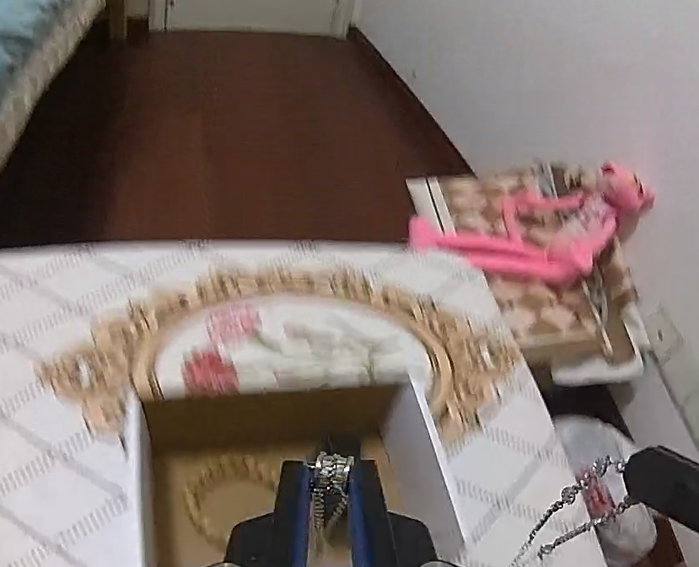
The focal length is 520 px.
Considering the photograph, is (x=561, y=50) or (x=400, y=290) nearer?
(x=400, y=290)

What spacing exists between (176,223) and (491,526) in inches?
40.70

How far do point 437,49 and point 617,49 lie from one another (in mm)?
839

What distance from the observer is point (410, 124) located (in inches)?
70.71

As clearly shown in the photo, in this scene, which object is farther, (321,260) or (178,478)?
(321,260)

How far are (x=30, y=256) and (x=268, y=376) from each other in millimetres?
263

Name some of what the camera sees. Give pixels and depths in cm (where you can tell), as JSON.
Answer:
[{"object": "small silver clasp", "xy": [331, 464]}, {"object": "open white box", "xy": [425, 455], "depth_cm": 30.6}, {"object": "wooden bead bracelet", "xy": [216, 478]}, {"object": "white table", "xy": [0, 441], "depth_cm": 29.8}]

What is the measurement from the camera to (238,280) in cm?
46.0

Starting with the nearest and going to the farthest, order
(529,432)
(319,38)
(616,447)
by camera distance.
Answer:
(529,432), (616,447), (319,38)

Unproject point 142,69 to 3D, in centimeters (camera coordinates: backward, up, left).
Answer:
(-175.6, 84.1, 77.3)

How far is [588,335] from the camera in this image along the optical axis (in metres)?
0.852

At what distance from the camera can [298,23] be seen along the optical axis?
7.434ft

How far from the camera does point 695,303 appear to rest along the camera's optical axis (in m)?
0.760

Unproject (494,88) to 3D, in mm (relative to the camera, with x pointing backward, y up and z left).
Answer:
(-1328, 545, -402)

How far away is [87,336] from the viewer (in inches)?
15.00

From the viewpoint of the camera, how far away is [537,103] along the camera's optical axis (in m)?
1.164

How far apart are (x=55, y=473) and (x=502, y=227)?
36.08 inches

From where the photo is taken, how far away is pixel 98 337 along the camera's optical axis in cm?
38.3
